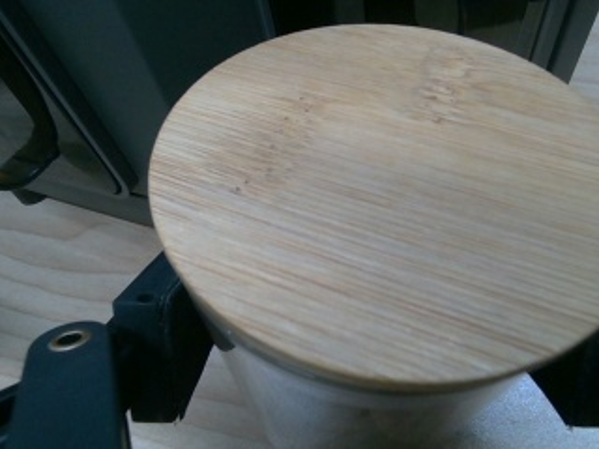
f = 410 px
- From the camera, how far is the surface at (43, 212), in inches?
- 8 inches
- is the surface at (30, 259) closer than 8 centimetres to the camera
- no
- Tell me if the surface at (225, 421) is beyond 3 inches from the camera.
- yes
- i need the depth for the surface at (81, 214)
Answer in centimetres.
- 19 centimetres
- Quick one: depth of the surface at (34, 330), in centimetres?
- 15 centimetres
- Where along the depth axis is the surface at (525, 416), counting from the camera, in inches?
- 5 inches
